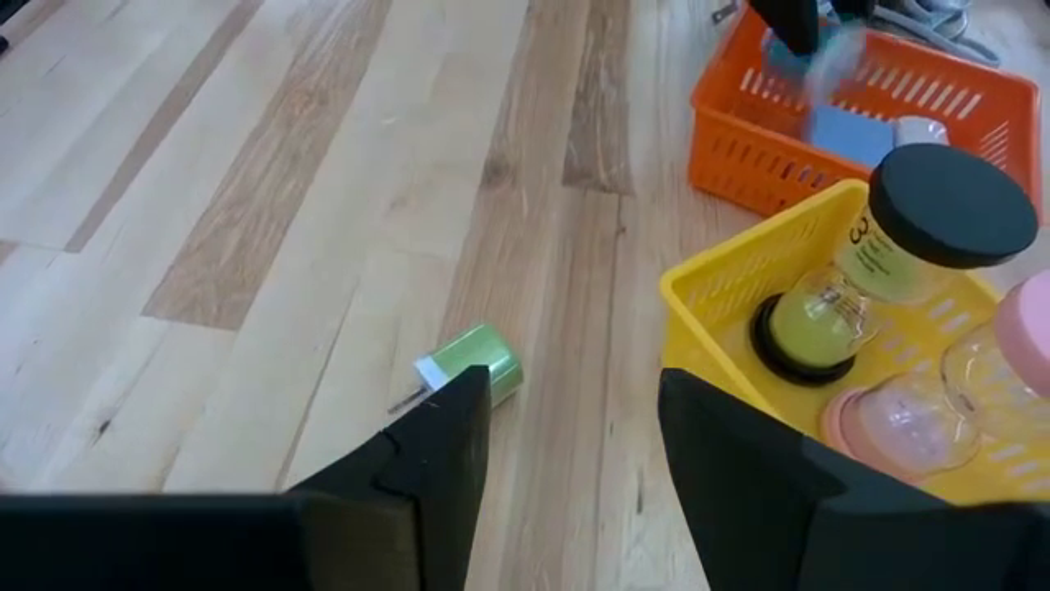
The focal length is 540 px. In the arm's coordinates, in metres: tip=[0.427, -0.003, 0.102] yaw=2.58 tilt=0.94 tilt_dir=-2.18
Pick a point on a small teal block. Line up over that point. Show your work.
Small teal block: pixel (855, 137)
Going straight down, the gripper lands at: (535, 510)
Offset right in the image ~ 0.169 m
Offset up in the image ~ 0.183 m
Image right, in the arm's axes = (cos(yaw), sin(yaw)) = (cos(2.58), sin(2.58)) = (-0.846, 0.533)
Image up, in the arm's axes = (-sin(yaw), cos(yaw)) = (-0.533, -0.846)
Move = offset right * image right + offset up * image up = 0.169 * (-0.846, 0.533) + 0.183 * (-0.533, -0.846) = (-0.241, -0.065) m
Target = tip + move = (0.427, -0.003) + (-0.241, -0.065) = (0.186, -0.068) m
Distance to move = sqrt((-0.241)**2 + (-0.065)**2) = 0.250 m
Lined up already (within 0.02 m)? 0.250 >= 0.02, so no
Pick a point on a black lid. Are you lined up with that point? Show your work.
Black lid: pixel (954, 210)
Going straight down, the gripper lands at: (535, 510)
Offset right in the image ~ 0.119 m
Offset up in the image ~ 0.065 m
Image right, in the arm's axes = (cos(yaw), sin(yaw)) = (cos(2.58), sin(2.58)) = (-0.846, 0.533)
Image up, in the arm's axes = (-sin(yaw), cos(yaw)) = (-0.533, -0.846)
Move = offset right * image right + offset up * image up = 0.119 * (-0.846, 0.533) + 0.065 * (-0.533, -0.846) = (-0.135, 0.008) m
Target = tip + move = (0.427, -0.003) + (-0.135, 0.008) = (0.292, 0.005) m
Distance to move = sqrt((-0.135)**2 + 0.008**2) = 0.135 m
Lined up (within 0.02 m)? 0.135 >= 0.02, so no
